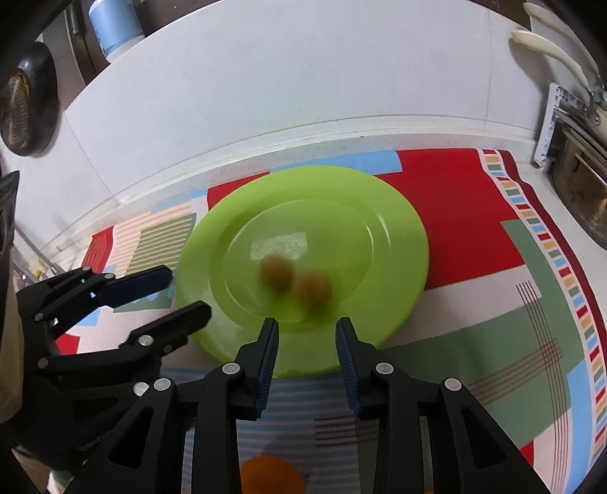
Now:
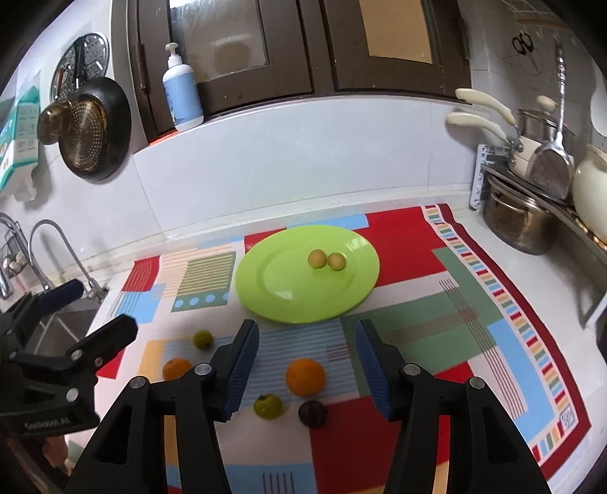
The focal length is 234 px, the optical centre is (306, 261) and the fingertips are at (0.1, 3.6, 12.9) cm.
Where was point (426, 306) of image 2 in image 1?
[501, 335]
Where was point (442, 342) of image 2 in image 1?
[515, 405]
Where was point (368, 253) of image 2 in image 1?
[406, 219]
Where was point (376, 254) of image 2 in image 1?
[420, 221]
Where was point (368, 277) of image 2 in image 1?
[411, 269]
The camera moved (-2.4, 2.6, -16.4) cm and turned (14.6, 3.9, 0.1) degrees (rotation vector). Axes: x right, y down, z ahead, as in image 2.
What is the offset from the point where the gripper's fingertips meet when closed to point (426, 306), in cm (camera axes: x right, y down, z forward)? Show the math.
Match in image 1: (501, 335)
Lens distortion: too large to triangulate
Depth ≈ 27.6 cm
Right of the camera ≈ 15.8 cm
Down from the camera ≈ 5.9 cm
From the fingertips = (right, down, depth) - fingertips = (15.8, 5.9, 27.6) - (0.1, 3.6, 12.9) = (15.7, 2.3, 14.7) cm
Is that point where the fingertips would close? no
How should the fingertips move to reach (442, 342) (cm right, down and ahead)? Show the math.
Match in image 1: (515, 405)
Lens distortion: too large to triangulate
Depth ≈ 23.1 cm
Right of the camera ≈ 15.9 cm
Down from the camera ≈ 9.5 cm
From the fingertips = (right, down, depth) - fingertips = (15.9, 9.5, 23.1) - (0.1, 3.6, 12.9) = (15.8, 5.9, 10.2) cm
Is that point where the fingertips would close? no
